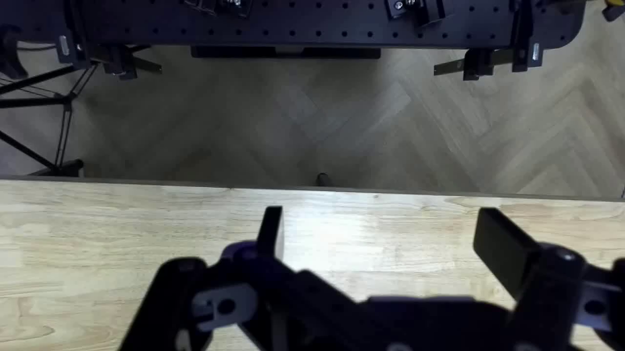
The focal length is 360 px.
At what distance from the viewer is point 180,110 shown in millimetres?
1179

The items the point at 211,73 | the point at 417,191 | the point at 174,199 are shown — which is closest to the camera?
the point at 174,199

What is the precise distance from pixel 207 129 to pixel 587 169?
1.42m

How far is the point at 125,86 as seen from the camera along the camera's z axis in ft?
3.76

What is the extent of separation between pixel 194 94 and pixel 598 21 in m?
1.41

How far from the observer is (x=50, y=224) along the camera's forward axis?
53.8cm

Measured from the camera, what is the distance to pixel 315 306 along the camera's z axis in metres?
0.09

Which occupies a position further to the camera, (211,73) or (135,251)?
(211,73)

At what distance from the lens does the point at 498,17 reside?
0.54m

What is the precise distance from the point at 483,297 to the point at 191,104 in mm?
998

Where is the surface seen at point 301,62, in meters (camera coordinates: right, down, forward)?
(-0.042, -0.382, 1.185)

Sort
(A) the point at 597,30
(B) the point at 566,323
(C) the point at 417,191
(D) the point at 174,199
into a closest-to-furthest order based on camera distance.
1. (B) the point at 566,323
2. (D) the point at 174,199
3. (C) the point at 417,191
4. (A) the point at 597,30

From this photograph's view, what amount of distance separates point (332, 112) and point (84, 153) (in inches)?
32.77

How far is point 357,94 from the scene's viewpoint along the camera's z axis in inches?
48.23

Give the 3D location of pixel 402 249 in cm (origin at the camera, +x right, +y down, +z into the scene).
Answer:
(14.9, 12.3, 60.6)

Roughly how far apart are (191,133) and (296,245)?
76.5cm

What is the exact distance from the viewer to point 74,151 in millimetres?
1173

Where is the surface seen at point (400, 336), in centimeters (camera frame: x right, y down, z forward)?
(1.8, 3.3, 7.4)

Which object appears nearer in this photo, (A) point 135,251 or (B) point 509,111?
(A) point 135,251

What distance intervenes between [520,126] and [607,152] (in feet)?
1.23

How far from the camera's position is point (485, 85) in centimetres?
125.9

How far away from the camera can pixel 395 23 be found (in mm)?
526
